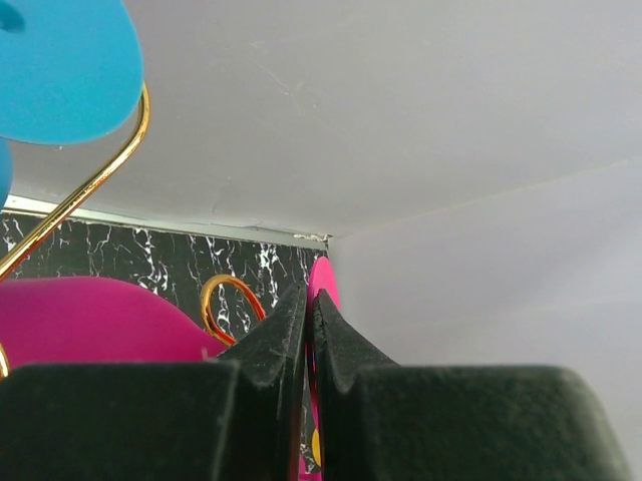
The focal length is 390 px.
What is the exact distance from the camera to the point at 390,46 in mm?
333

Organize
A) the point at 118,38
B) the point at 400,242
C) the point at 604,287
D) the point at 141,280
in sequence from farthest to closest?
the point at 400,242 → the point at 604,287 → the point at 141,280 → the point at 118,38

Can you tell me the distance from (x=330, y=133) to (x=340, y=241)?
56.9 centimetres

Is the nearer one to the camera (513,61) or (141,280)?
(513,61)

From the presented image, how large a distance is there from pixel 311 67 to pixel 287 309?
282 millimetres

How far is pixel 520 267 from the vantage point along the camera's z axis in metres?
0.790

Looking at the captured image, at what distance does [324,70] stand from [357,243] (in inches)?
26.24

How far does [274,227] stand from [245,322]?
0.212 meters

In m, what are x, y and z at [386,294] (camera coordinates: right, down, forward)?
(0.172, 0.120, 0.929)

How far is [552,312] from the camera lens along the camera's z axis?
0.749 metres

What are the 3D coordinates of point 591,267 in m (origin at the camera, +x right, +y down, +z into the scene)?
(0.518, 0.045, 0.725)

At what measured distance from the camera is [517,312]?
781mm

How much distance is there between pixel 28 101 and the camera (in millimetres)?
95

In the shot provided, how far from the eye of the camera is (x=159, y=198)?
51.3 cm

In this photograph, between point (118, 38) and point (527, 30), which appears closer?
point (118, 38)

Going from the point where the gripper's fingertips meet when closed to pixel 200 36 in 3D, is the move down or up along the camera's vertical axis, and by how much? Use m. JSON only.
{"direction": "up", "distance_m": 0.166}

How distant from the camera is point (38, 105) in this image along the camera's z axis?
0.097m

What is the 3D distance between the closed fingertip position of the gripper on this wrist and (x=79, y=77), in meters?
0.100

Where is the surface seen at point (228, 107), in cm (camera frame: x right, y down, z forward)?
(-8.0, -12.7, 36.6)

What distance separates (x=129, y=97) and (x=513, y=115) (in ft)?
1.682

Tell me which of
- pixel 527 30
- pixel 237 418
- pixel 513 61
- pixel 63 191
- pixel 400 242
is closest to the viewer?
pixel 237 418

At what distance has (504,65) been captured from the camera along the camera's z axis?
39.5cm

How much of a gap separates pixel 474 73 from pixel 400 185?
11.68 inches

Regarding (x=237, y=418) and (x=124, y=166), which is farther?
(x=124, y=166)

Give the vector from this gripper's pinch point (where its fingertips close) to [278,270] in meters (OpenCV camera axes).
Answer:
(-0.067, 0.034, 0.621)

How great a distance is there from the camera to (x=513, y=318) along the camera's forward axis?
78.3cm

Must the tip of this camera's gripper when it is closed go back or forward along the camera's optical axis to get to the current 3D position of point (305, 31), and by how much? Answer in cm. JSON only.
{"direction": "forward", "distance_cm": 14.7}
